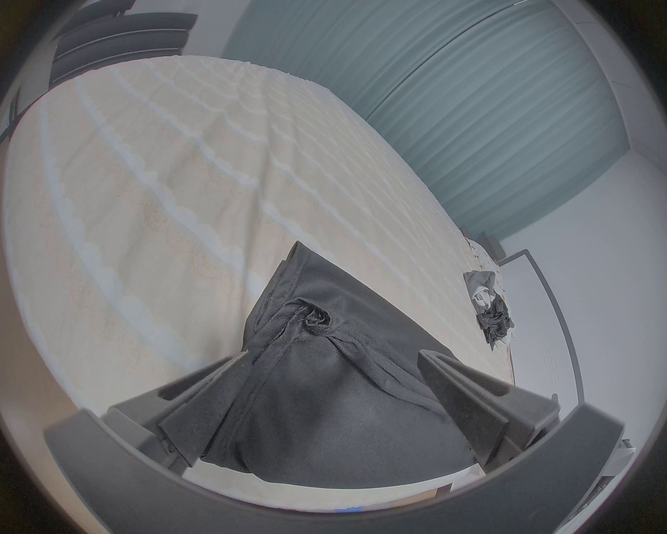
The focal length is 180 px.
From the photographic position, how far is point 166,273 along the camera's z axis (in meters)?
0.097

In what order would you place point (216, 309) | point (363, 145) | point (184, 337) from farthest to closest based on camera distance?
point (363, 145), point (216, 309), point (184, 337)

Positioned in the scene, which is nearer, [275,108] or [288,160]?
[288,160]

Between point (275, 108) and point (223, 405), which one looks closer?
point (223, 405)

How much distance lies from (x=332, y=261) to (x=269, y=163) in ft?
0.494

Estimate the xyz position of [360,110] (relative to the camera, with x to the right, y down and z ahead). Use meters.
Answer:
(0.229, -1.250, 1.141)

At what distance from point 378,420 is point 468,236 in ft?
6.517

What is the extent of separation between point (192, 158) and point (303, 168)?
0.154 metres

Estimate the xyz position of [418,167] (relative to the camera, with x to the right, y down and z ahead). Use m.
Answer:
(0.726, -0.841, 1.315)

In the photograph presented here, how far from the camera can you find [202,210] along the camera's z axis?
13.1 centimetres

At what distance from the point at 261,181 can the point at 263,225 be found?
0.196 feet

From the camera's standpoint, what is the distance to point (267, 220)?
17.1 centimetres

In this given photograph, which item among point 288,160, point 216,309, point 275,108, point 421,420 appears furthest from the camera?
point 275,108

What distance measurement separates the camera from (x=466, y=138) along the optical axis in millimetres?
1009

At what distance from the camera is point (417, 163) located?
129.1 cm

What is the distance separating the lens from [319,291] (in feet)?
0.506

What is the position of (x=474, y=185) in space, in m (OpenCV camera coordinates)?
(1.230, -0.705, 1.222)

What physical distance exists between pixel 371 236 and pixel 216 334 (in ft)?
0.802

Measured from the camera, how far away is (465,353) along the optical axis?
345mm

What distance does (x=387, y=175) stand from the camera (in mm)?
527

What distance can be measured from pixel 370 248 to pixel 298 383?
20.4 centimetres

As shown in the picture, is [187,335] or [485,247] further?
[485,247]

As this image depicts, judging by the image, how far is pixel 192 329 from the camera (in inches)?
3.75
